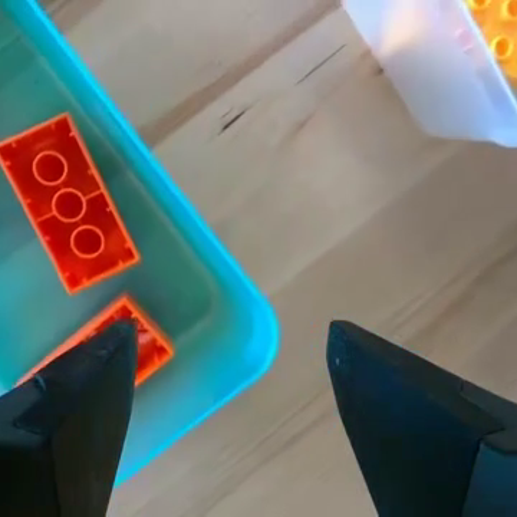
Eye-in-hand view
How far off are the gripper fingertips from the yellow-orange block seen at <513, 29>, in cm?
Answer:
The fingertips are 19 centimetres from the yellow-orange block seen at <513, 29>.
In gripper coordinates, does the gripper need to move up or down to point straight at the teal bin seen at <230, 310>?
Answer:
In gripper coordinates, pointing straight at the teal bin seen at <230, 310> requires the gripper to move down.
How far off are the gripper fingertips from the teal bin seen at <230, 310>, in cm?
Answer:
The fingertips are 11 centimetres from the teal bin seen at <230, 310>.
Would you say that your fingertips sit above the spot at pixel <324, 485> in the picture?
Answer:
Yes.
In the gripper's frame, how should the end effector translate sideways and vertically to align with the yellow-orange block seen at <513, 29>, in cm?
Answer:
In the gripper's frame, pointing the fingers straight at the yellow-orange block seen at <513, 29> calls for a shift of 12 centimetres to the right and 8 centimetres up.
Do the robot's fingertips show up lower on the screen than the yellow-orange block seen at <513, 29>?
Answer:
Yes.
